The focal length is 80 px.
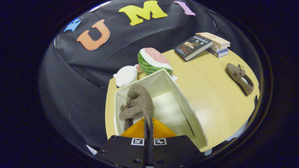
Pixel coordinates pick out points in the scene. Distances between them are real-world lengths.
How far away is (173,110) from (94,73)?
0.880 metres

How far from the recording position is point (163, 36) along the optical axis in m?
0.541

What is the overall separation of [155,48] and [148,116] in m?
0.686

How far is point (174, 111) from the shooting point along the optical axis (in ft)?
0.869

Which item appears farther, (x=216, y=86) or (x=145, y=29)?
(x=145, y=29)

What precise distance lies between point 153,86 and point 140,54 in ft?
0.817

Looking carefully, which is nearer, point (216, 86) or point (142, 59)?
point (216, 86)

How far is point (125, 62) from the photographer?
681mm

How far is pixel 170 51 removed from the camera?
558 mm

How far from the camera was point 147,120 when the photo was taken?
0.397 ft

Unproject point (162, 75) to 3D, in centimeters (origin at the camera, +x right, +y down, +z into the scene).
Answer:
(3.6, -3.8, 24.1)

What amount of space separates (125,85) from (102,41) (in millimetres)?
536

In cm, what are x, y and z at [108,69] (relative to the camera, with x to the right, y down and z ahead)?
(-45.2, -19.5, 68.4)

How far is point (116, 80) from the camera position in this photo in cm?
44.0

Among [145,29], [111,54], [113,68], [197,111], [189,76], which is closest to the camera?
[197,111]

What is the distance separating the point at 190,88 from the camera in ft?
1.037

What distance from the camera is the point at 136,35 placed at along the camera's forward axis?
0.494 m

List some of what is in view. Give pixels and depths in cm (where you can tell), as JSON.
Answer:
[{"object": "white storage box", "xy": [185, 109]}, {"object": "plush watermelon slice", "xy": [154, 61], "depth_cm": 34.1}, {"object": "brown fuzzy shoe", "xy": [139, 102]}]
